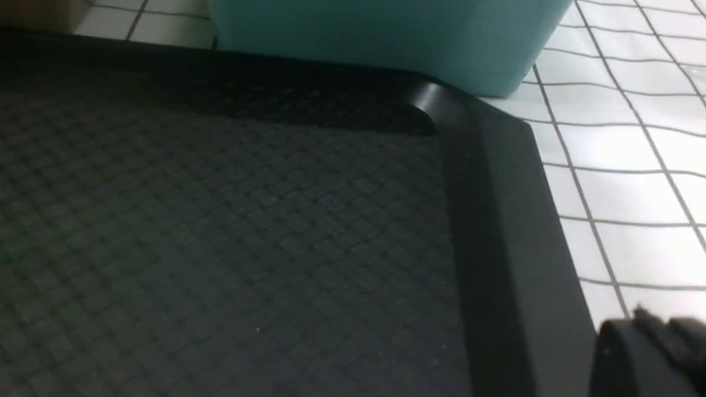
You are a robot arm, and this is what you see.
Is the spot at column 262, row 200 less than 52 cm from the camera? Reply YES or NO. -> YES
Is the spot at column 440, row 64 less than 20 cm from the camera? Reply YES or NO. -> NO
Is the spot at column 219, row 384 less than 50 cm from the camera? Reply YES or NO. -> YES
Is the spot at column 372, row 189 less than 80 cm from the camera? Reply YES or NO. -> YES
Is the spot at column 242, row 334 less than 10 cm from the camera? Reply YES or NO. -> NO
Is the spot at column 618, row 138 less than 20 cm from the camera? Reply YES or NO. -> NO
